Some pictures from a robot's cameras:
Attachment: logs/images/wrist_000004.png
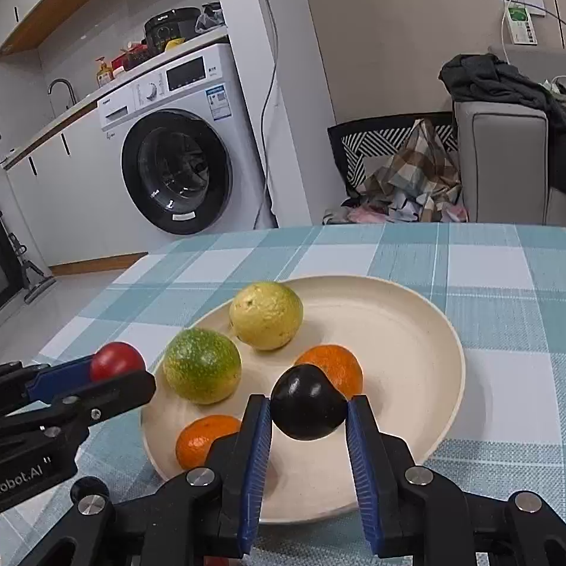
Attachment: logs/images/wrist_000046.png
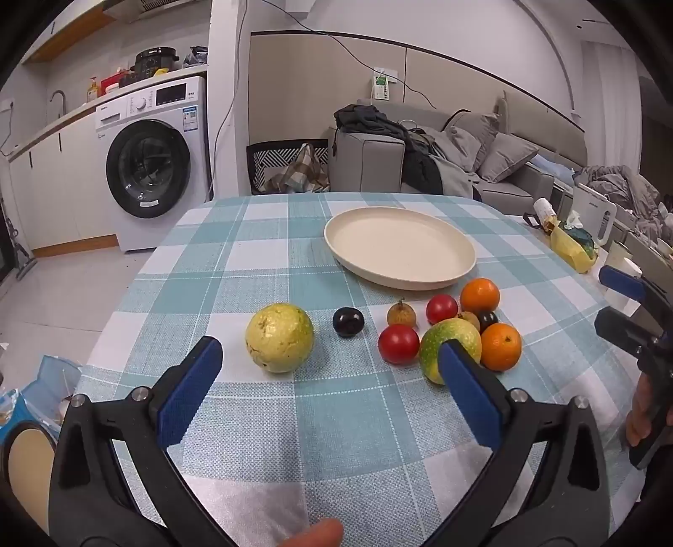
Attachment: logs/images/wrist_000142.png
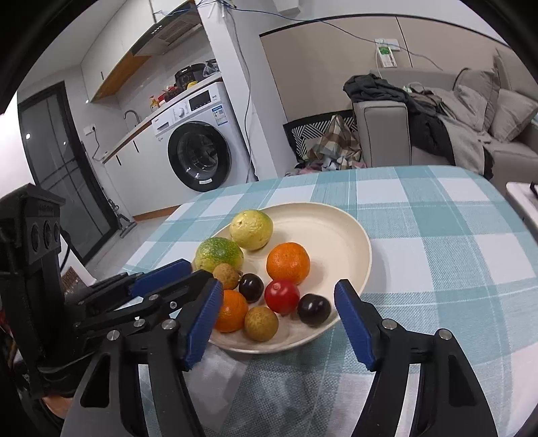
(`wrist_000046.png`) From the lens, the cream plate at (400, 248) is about thirty-three centimetres away.
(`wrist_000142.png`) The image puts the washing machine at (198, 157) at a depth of one hundred thirty-three centimetres.
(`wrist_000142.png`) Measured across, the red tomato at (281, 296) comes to three centimetres.
